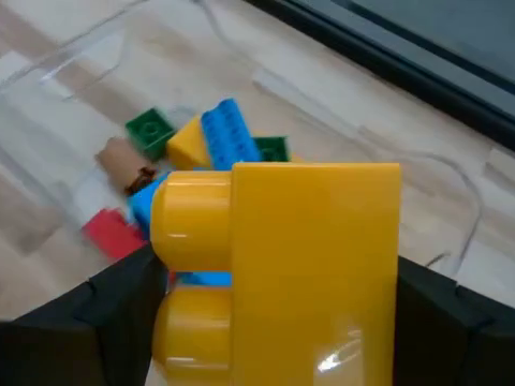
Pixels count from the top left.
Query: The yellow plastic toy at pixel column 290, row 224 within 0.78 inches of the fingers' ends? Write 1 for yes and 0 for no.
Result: 0
